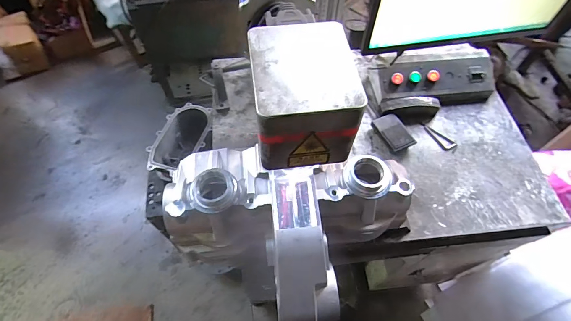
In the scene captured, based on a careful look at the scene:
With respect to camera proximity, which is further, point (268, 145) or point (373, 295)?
point (373, 295)

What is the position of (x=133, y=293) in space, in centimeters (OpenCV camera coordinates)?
(-66.5, 58.0, 142.2)

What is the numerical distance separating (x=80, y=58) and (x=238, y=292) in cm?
188.8

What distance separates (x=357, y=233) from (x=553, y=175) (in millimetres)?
843

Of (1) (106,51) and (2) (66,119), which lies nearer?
(2) (66,119)

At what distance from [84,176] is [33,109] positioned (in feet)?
2.19

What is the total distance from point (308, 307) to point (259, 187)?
0.23 metres

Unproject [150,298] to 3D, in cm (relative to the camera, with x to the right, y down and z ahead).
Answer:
(-58.0, 59.4, 139.8)

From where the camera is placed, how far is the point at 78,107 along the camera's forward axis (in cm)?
194.7

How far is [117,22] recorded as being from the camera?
1.80 meters

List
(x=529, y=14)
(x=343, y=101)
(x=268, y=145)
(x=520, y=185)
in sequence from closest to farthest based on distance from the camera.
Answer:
(x=343, y=101) < (x=268, y=145) < (x=529, y=14) < (x=520, y=185)

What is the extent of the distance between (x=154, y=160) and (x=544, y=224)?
42.32 inches

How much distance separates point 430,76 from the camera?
0.89 metres

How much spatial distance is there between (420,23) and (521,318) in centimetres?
90.3

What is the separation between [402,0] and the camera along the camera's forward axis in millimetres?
876

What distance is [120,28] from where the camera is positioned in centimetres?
190.3

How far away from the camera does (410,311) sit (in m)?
1.39

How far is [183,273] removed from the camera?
1.42 m

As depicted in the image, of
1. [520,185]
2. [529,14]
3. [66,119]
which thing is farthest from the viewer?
[66,119]

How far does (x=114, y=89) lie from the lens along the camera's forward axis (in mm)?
2015

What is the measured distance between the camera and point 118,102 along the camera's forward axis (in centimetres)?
195.5

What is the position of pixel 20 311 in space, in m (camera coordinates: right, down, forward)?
(-1.124, 0.638, 1.380)

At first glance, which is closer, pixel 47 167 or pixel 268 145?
pixel 268 145
